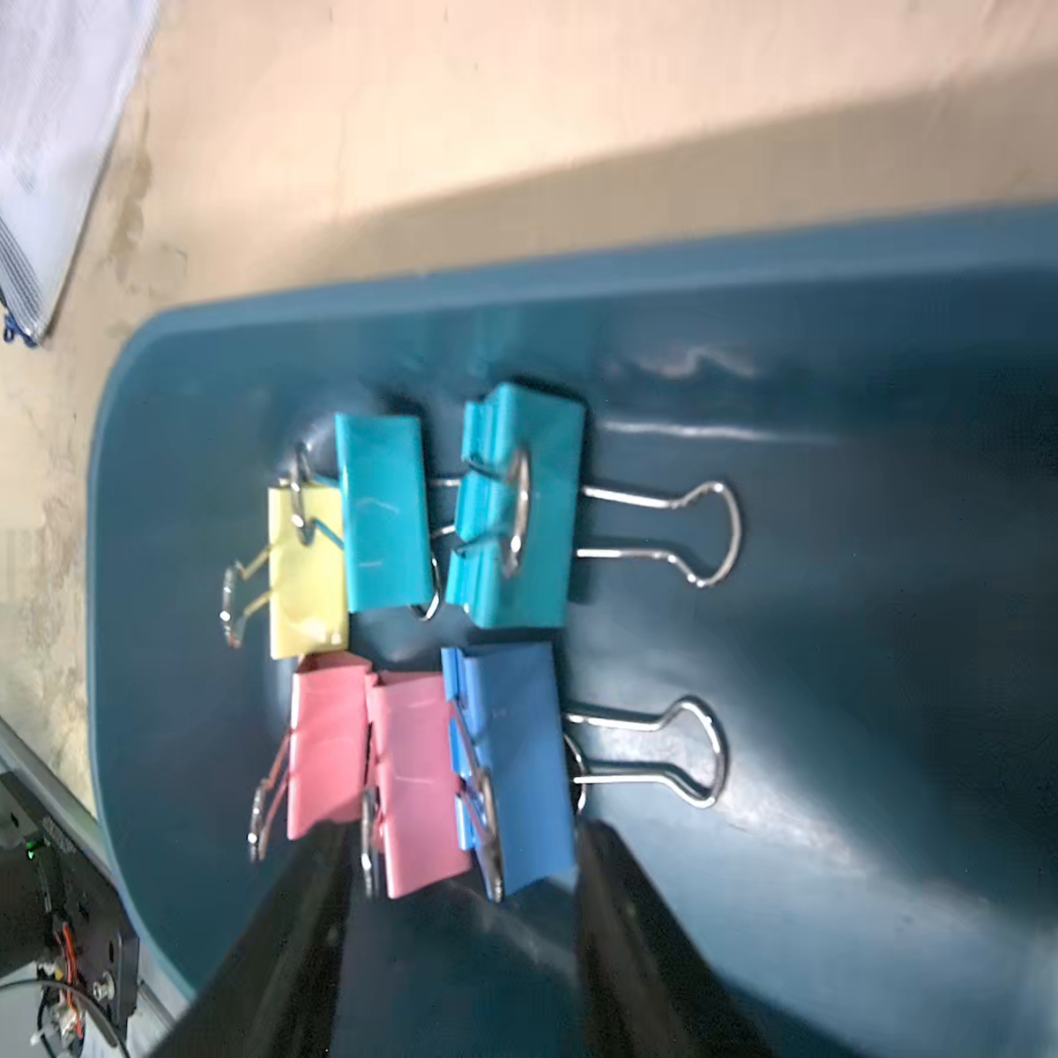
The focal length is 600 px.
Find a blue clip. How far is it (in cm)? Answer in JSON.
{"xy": [502, 685], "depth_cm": 14.5}
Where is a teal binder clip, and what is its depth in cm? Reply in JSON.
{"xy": [514, 519], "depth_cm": 13.5}
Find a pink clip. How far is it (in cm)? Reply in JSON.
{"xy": [414, 777], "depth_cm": 16.0}
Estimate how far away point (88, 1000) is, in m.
0.321
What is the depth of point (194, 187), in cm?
25.6
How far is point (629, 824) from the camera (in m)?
0.147
